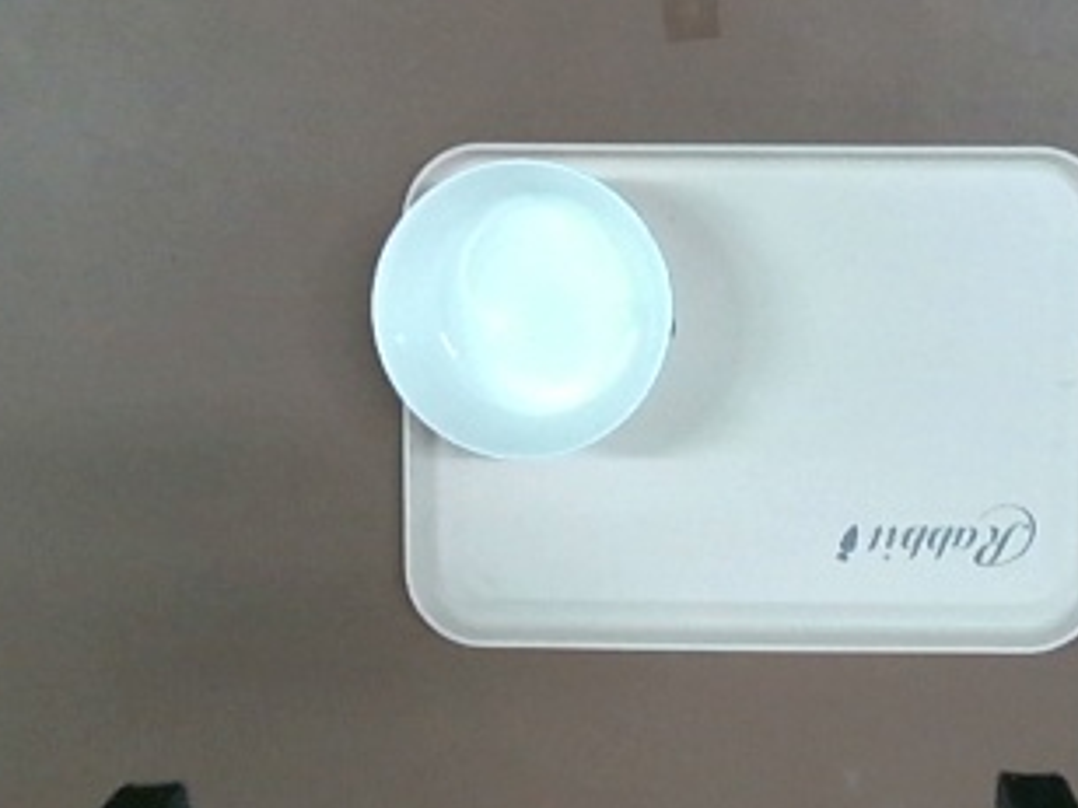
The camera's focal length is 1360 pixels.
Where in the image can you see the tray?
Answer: (887,421)
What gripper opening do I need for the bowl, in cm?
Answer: 12 cm
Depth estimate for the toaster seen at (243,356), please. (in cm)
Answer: The camera can't see the toaster from here.
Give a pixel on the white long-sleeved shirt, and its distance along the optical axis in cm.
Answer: No white long-sleeved shirt in view, so I can't say.
